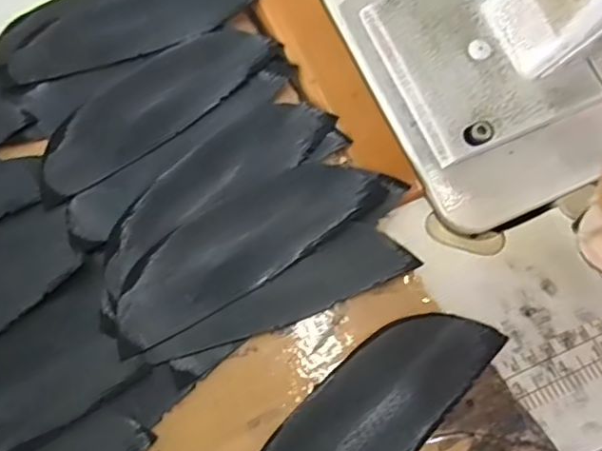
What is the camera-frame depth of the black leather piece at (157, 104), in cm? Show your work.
Opposite edges: (42, 184), (262, 37)
Physical size across the view: about 14.6 cm
Size in the image = sqrt((262 - 42)^2 + (184 - 37)^2) = 265 px
Focal length: about 560 px
Depth = focal length * physical size / size in the image = 560 * 14.6 / 265 = 30.9 cm
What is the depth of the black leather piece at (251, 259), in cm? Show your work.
Opposite edges: (119, 337), (378, 175)
Physical size across the view: about 15.4 cm
Size in the image = sqrt((378 - 119)^2 + (337 - 175)^2) = 305 px
Depth = focal length * physical size / size in the image = 560 * 15.4 / 305 = 28.3 cm
